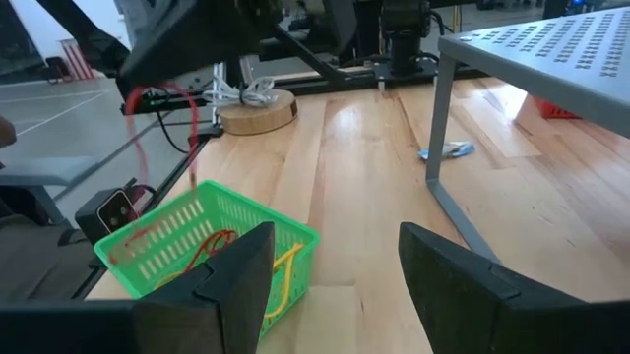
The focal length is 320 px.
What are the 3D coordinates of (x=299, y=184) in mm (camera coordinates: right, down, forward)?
(-16, 5, 397)

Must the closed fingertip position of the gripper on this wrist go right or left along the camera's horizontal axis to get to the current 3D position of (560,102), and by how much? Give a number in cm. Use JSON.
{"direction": "right", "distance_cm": 11.6}

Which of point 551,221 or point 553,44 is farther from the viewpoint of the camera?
point 551,221

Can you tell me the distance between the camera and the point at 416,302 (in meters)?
0.10

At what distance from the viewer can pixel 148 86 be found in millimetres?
184

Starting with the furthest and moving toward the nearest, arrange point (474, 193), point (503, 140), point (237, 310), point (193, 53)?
point (503, 140)
point (474, 193)
point (193, 53)
point (237, 310)

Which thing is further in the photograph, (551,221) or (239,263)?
(551,221)

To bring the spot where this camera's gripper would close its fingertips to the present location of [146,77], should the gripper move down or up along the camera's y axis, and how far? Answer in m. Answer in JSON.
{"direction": "up", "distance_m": 0.077}

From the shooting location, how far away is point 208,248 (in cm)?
30.2

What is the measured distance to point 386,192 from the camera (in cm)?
35.8

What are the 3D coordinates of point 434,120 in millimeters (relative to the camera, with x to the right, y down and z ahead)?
(123, -61, 324)

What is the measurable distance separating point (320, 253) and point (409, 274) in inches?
7.90

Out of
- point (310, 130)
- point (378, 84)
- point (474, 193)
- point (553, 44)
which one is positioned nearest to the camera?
point (553, 44)

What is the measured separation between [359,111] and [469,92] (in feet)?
0.66

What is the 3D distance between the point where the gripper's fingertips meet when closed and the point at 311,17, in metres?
0.13

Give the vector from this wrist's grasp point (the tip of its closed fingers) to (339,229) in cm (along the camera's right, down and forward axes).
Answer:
(1.6, 3.0, 21.0)

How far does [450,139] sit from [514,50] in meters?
0.23

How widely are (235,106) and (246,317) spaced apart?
21.19 inches

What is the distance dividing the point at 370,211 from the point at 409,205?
42 millimetres

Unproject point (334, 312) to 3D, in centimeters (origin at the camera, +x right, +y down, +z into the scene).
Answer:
(1.6, 10.0, 24.2)

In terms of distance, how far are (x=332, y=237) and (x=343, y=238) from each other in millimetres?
11

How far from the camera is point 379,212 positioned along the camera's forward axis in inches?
13.02

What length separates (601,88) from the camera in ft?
0.47

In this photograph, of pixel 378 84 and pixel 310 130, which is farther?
pixel 378 84

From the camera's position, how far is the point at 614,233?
26.6cm

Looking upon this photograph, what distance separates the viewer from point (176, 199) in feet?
0.95

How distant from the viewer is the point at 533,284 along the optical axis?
0.07 meters
